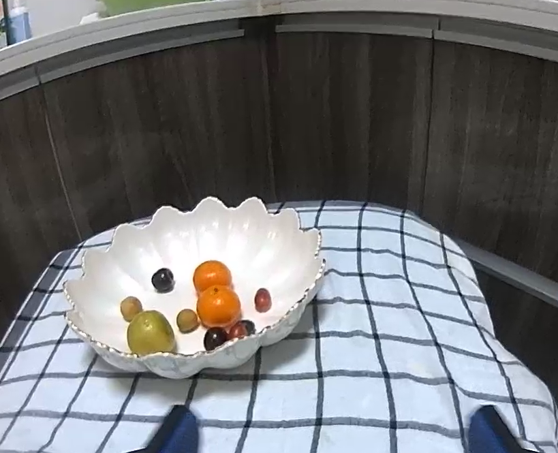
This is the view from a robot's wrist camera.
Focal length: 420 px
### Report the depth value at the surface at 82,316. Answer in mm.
Approximately 401 millimeters

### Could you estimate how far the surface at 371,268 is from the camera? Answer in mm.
Approximately 497 millimeters

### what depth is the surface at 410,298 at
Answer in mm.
Approximately 438 millimeters

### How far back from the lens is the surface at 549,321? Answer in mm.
Approximately 524 millimeters

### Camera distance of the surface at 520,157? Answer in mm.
Approximately 492 millimeters

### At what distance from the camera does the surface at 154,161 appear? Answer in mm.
Approximately 748 millimeters

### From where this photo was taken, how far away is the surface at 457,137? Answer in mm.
Approximately 560 millimeters

